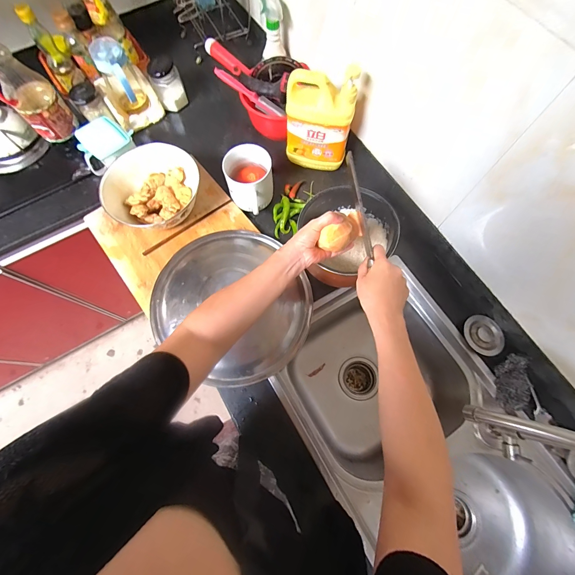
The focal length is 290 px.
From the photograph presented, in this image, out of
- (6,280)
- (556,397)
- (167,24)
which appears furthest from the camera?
(167,24)

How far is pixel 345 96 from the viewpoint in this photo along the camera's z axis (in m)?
0.59

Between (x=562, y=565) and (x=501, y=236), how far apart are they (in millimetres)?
636

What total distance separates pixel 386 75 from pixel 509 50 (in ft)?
0.79

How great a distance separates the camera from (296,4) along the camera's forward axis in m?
0.67

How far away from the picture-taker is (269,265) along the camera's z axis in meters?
0.45

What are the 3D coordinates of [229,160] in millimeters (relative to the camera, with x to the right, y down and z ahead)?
(-131, -285, 654)

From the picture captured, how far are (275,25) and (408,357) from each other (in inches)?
32.05

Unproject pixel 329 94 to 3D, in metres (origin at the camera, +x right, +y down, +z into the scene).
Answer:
(0.085, -0.388, 0.586)

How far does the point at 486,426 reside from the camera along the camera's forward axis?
0.59 meters

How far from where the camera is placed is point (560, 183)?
394 millimetres

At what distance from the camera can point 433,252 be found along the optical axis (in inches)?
27.19

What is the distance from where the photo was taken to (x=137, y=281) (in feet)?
2.17

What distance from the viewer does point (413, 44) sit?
48.3 centimetres

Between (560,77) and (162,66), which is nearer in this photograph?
(560,77)

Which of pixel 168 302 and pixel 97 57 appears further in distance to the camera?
pixel 97 57

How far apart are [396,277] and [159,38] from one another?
1044 mm

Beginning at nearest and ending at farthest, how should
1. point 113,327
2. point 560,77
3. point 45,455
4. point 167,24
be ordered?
1. point 45,455
2. point 560,77
3. point 167,24
4. point 113,327

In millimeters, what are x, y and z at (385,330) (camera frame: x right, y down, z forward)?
(130, 57, 386)

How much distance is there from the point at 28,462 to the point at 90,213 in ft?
2.22

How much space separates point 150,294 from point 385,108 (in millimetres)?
636

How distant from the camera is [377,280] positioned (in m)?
0.42

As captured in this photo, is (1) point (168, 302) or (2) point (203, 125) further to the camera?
(2) point (203, 125)
